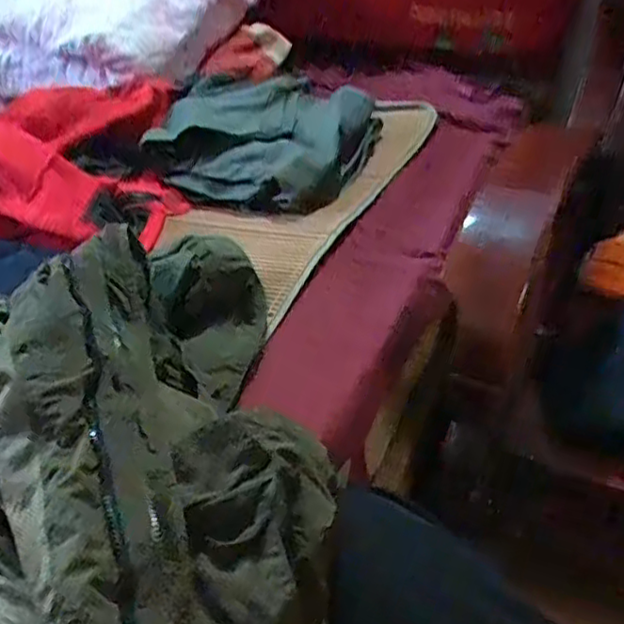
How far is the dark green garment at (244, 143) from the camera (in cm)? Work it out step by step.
Edges: (140, 139), (376, 137)
Physical span ≈ 32.6 cm
Span in pixels = √((376 - 140)² + (139 - 137)²) = 236 px
Focal length ≈ 650 px
Depth = focal length × physical span / span in pixels = 650 × 32.6 / 236 = 89.8 cm
